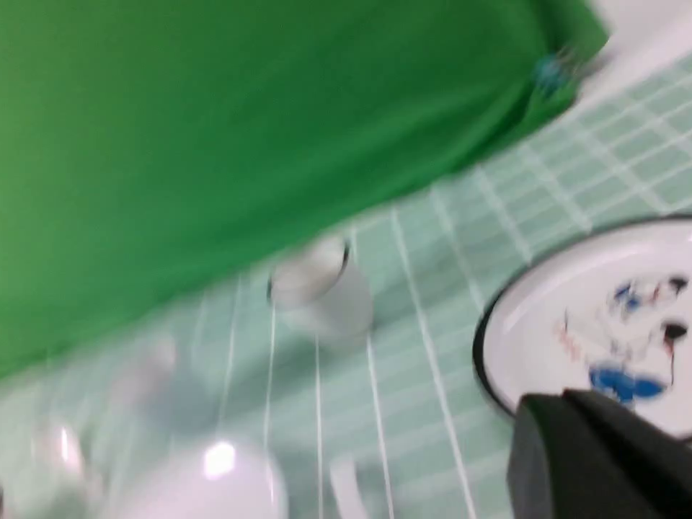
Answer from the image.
Question: which one is more distant pixel (628, 236) or pixel (564, 465)
Answer in a sentence.
Answer: Pixel (628, 236) sits farther back.

Question: which one is more distant pixel (427, 427) or pixel (210, 332)
Answer in a sentence.
Answer: Pixel (210, 332) sits farther back.

Question: which one is more distant pixel (372, 463) or pixel (156, 193)
Answer in a sentence.
Answer: Pixel (156, 193) sits farther back.

Question: How far is pixel (156, 193) from pixel (210, 332), in centimeters? Answer in a sentence.
Answer: The distance is about 18.1 centimeters.

Question: I want to know how far pixel (244, 141) is from the camera. I need it in centimeters. Tell me briefly.
Answer: Close to 67.8 centimeters.

Question: how far is it pixel (372, 463) to pixel (628, 236)
I need it in centimeters. Tell me briefly.
Answer: Roughly 22.7 centimeters.

